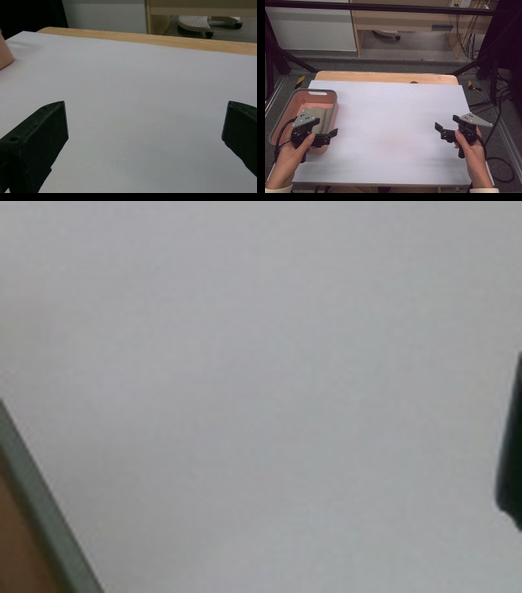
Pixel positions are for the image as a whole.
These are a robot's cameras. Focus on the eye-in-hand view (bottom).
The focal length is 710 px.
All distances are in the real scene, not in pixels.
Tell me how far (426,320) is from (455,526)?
0.09 meters

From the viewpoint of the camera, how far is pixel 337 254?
1.019 feet

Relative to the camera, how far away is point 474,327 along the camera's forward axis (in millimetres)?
303

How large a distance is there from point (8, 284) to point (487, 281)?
20.0 centimetres

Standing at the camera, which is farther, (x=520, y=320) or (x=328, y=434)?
(x=520, y=320)

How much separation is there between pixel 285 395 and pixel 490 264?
12.5 cm

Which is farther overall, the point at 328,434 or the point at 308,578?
the point at 328,434

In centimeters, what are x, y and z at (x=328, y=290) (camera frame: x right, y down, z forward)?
(2.6, -4.3, 29.6)

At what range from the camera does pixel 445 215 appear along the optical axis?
0.34 meters

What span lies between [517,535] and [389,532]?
4.2 centimetres

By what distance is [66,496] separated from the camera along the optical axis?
0.22m

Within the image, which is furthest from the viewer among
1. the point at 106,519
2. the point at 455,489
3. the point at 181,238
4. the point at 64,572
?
the point at 181,238

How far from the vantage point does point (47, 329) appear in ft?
0.83

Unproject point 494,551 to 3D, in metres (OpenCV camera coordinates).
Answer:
(0.071, 0.048, 0.245)

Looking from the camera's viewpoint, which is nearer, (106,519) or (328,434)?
(106,519)

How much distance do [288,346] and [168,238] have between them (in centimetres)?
7.0

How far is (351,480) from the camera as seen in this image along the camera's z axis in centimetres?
24.7

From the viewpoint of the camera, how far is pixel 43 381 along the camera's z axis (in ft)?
0.79

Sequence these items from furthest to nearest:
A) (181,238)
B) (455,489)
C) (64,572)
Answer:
(181,238) > (455,489) > (64,572)

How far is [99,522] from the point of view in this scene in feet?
0.71

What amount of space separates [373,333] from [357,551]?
3.63 inches

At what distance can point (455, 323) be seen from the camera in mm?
301

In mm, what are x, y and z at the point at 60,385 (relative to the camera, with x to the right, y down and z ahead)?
(-70, -4, 240)
